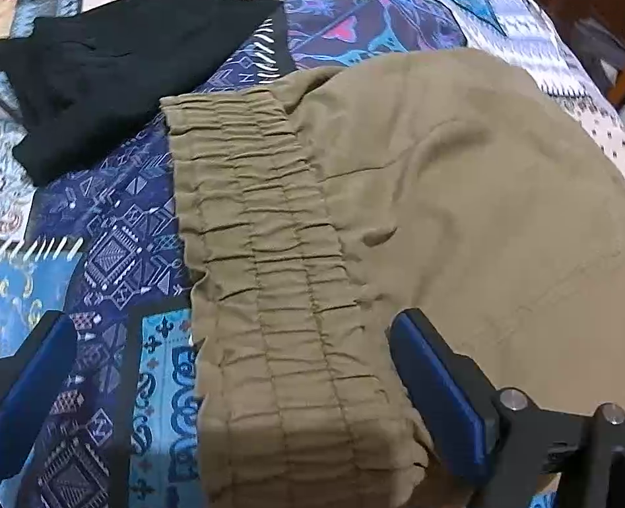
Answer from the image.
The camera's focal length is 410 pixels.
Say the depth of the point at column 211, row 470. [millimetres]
About 92 mm.

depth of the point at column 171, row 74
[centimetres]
That's 27.3 cm.

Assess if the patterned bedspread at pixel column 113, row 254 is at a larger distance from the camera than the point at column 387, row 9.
no

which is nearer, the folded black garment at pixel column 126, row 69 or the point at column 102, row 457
The point at column 102, row 457 sits closer.

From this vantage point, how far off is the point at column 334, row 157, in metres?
Somewhere near 0.152 m.

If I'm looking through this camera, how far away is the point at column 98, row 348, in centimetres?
That's 14.4 cm.

